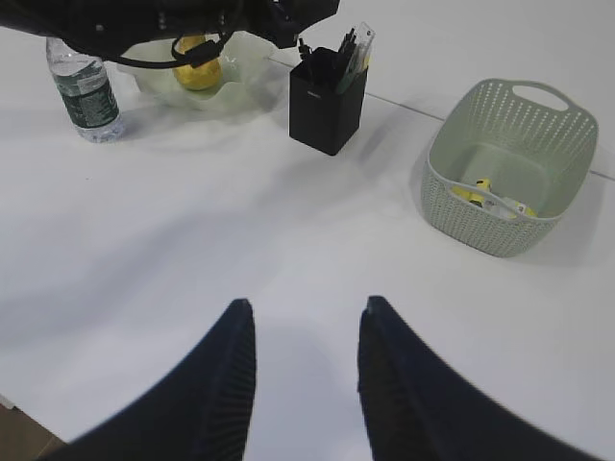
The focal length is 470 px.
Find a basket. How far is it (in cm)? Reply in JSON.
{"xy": [532, 148], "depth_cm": 61.8}
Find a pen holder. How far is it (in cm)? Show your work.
Pixel: (325, 117)
Opposite edges: (317, 148), (332, 51)
Apparent size = sqrt((332 - 317)**2 + (148 - 51)**2) = 98 px
True size ~ 12.4 cm
Depth = focal length * true size / apparent size = 470 * 12.4 / 98 = 59.5 cm
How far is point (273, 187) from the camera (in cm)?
59.2
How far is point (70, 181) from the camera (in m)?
0.588
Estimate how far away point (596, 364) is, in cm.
45.6
